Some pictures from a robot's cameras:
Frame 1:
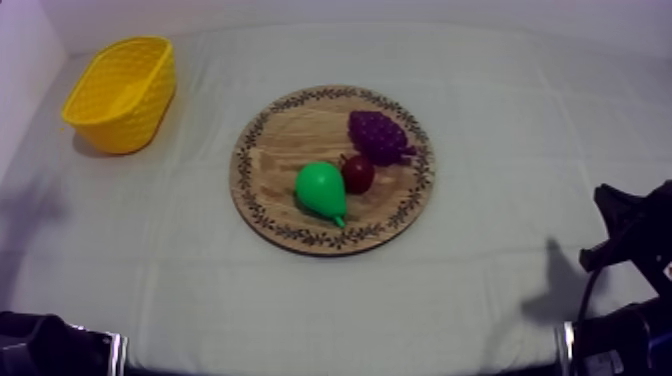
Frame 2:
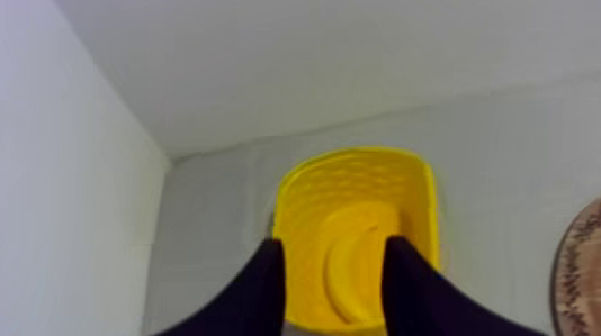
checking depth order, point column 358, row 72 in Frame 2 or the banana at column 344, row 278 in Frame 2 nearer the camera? The banana at column 344, row 278 in Frame 2 is nearer the lens.
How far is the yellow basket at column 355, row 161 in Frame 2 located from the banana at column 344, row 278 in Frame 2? They're about 15.7 centimeters apart.
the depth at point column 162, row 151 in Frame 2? 78.8 centimeters from the camera.
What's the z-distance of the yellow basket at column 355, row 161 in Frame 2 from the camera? I'd estimate 56.3 centimeters.
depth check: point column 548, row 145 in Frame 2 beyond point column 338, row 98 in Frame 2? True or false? false
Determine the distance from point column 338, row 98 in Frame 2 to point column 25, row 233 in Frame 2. roughly 51.1 centimeters
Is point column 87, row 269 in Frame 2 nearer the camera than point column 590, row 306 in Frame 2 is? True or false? false
